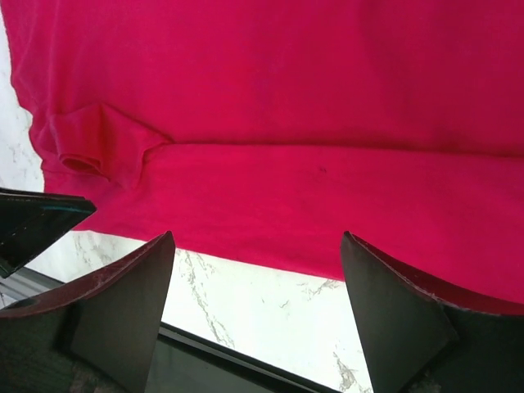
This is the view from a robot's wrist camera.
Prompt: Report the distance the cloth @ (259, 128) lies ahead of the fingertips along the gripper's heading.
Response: 4.8 inches

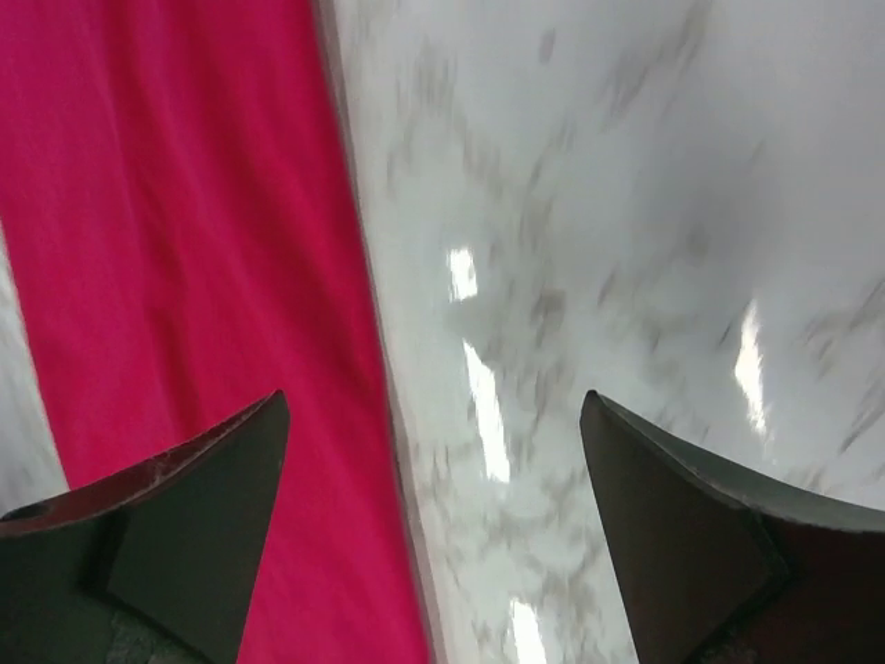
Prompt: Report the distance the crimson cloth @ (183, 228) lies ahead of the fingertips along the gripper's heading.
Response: 3.8 inches

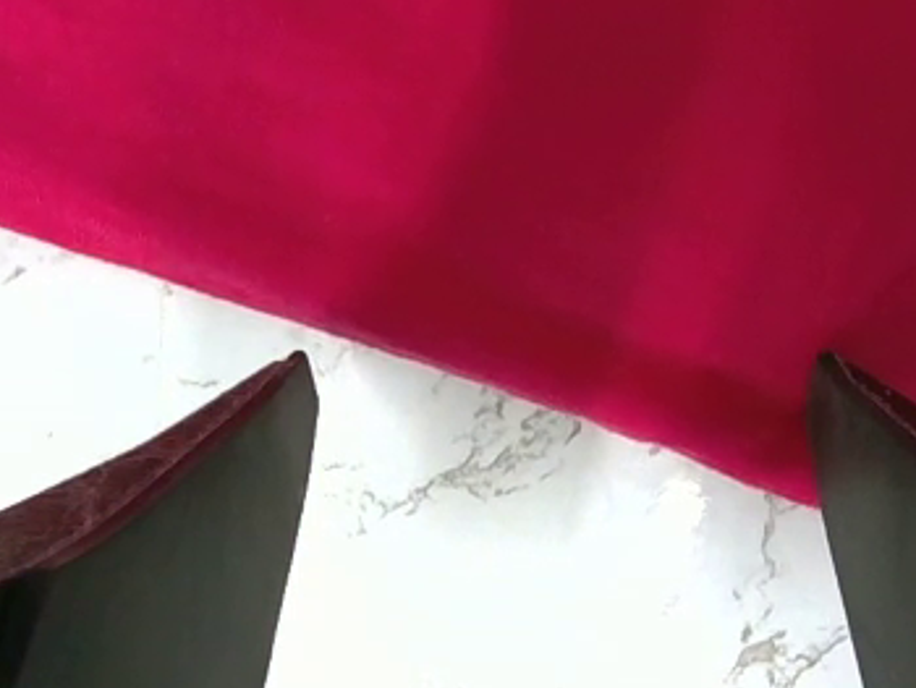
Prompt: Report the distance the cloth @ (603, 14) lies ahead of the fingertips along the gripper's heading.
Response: 1.1 inches

